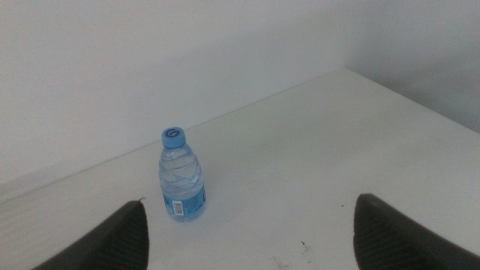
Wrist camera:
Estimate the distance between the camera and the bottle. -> 0.482 metres
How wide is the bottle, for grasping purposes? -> 0.060 metres
